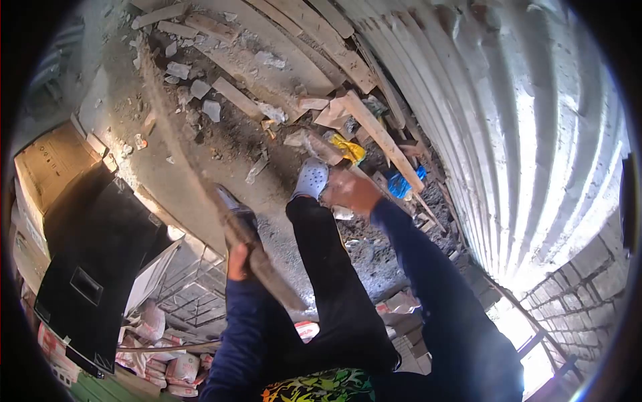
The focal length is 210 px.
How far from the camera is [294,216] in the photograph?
739 mm

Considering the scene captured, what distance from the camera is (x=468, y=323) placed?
0.838 feet

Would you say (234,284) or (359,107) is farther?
(359,107)

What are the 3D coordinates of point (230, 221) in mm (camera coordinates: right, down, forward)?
(-183, 31, 383)

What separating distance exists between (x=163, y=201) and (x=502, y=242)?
1557 mm

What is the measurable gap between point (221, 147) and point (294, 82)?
1.244ft

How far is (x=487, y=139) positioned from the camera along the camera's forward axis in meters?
0.298

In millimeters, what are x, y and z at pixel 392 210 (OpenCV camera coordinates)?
(142, 9, 400)

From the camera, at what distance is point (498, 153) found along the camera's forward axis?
11.25 inches

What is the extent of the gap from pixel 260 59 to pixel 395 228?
0.661 metres

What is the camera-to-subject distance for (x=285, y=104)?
68.0 cm

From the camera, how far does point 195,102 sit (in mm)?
600

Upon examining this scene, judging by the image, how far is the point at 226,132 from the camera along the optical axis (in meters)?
0.709

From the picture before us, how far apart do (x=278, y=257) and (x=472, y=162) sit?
103.9 cm

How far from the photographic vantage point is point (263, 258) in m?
0.390

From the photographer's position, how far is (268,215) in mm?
965

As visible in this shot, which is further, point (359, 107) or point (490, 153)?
point (359, 107)

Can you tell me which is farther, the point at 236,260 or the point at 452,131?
the point at 452,131

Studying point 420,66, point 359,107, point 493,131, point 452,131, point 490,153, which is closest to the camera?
point 493,131

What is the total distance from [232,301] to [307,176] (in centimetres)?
57.2

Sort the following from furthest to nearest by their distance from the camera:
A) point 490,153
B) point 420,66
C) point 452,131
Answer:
point 452,131
point 420,66
point 490,153

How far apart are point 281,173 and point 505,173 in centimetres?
80.3

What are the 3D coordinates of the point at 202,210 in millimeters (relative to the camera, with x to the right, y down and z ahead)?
(-581, 22, 878)
